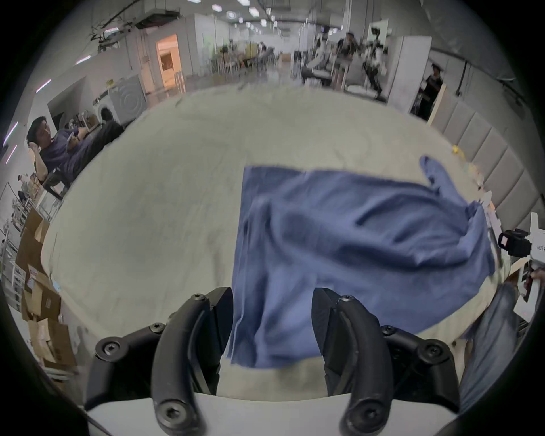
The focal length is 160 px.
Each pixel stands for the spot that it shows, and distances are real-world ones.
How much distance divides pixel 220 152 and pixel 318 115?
1.091 ft

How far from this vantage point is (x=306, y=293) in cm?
15.4

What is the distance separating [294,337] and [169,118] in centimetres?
71.4

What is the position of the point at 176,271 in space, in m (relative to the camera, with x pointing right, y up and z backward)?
(-0.113, -0.062, -0.163)

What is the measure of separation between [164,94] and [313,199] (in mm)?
5665

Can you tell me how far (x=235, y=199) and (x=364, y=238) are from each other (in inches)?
7.06

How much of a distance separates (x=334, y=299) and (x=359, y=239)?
0.119m

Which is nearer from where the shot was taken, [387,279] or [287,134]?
[387,279]

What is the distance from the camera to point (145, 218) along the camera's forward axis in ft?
0.667

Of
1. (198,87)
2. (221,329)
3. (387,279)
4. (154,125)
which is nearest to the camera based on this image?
(221,329)

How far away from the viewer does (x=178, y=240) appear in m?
0.186

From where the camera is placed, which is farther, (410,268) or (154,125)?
(154,125)

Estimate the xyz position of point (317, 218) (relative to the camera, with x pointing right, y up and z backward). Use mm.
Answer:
(59, 0, -206)

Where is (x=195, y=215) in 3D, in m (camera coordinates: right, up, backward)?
(-0.106, 0.004, -0.207)

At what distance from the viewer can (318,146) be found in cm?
30.9

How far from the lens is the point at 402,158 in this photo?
32.4 centimetres

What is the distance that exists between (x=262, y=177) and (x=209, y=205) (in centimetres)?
9.2

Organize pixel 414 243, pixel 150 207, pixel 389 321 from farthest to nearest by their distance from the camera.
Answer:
pixel 150 207 → pixel 414 243 → pixel 389 321

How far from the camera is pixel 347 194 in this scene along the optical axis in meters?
0.232

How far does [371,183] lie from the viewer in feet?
0.830

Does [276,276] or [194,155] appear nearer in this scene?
[276,276]

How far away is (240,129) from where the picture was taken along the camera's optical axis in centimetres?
34.5

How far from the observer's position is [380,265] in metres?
0.167
